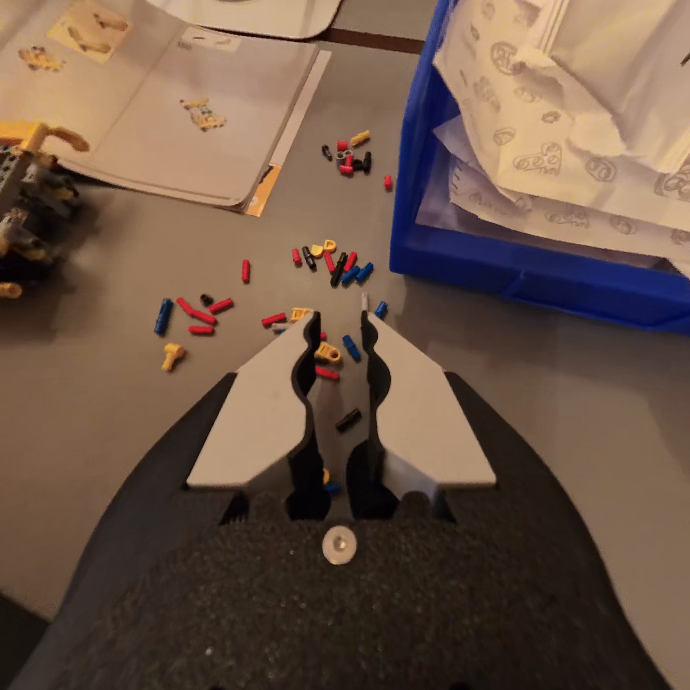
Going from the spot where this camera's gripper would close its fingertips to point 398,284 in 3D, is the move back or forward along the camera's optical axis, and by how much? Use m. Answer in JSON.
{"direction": "forward", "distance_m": 0.039}

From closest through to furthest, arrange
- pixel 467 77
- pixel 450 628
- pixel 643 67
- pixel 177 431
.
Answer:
pixel 450 628
pixel 177 431
pixel 643 67
pixel 467 77

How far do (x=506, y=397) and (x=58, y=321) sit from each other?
28.7 centimetres

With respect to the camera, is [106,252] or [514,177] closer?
[514,177]

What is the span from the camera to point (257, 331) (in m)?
0.18

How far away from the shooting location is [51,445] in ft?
0.55

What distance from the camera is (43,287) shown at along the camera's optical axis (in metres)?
0.20

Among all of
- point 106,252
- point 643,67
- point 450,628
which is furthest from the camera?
point 106,252

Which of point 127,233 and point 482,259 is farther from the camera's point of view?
point 127,233

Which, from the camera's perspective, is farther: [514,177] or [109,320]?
[109,320]

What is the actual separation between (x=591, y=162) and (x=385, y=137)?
0.15 metres

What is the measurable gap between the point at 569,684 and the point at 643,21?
0.534 feet

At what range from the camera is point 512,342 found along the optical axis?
176 millimetres

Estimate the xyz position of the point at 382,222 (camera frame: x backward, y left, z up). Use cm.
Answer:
(-20.7, -2.7, 8.8)

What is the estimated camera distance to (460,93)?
0.11 meters

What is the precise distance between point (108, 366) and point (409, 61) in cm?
34.4

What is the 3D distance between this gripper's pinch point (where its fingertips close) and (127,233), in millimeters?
181

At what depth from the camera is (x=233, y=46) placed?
270 mm

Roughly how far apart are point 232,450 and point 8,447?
19.7cm

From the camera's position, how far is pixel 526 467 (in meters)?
0.07

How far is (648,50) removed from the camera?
0.09m

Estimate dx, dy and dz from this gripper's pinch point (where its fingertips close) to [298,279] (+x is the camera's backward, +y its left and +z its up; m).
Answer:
(-0.043, 0.030, 0.029)

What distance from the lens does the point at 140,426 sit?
16.9 cm

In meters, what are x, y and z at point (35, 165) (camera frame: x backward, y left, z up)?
(-0.182, 0.194, 0.113)

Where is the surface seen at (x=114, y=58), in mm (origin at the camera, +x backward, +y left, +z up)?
(-248, 197, 246)

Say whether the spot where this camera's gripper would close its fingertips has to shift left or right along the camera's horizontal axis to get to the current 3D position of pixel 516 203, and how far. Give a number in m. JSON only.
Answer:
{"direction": "right", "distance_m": 0.085}

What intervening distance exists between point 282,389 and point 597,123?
0.575ft
